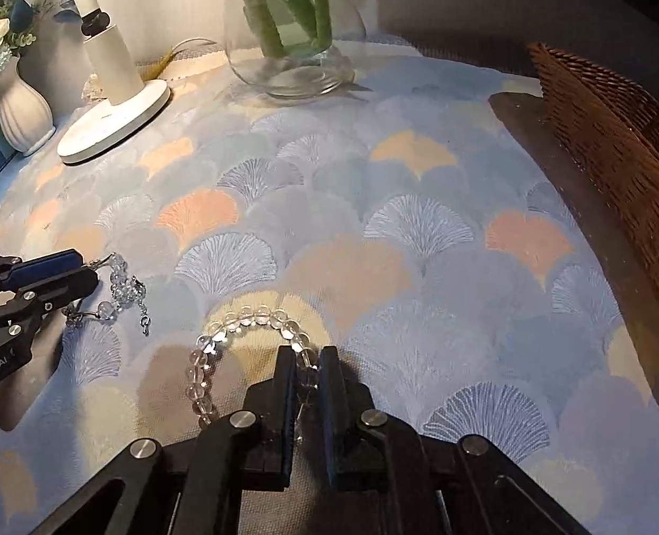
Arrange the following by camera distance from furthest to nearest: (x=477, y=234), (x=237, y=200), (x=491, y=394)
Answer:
(x=237, y=200) → (x=477, y=234) → (x=491, y=394)

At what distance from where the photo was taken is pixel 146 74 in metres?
0.343

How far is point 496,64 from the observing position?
0.910 feet

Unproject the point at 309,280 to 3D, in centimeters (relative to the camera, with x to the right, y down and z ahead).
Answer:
(-1.0, 0.6, 15.4)

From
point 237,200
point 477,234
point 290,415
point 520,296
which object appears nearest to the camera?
point 290,415

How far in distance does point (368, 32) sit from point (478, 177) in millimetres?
255

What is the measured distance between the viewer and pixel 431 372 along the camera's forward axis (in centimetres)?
12.2

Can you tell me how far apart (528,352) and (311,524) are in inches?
4.44

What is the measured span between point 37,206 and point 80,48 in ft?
1.040

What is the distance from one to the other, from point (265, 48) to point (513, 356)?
304 mm

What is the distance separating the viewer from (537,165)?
192 millimetres

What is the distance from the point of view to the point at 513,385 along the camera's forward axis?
0.372ft

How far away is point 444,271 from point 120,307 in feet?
0.560

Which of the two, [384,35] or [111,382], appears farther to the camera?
[384,35]

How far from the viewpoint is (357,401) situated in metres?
0.091

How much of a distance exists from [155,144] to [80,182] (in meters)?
0.088

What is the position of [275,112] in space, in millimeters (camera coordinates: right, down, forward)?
(-44, -133, 254)

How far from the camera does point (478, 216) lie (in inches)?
6.60

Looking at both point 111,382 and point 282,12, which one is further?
point 282,12

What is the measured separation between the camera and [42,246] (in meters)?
0.194

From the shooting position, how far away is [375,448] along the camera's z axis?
0.073m

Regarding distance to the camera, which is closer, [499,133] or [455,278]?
[455,278]

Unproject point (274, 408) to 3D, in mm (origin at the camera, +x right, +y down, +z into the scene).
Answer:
(-15, 39, 84)
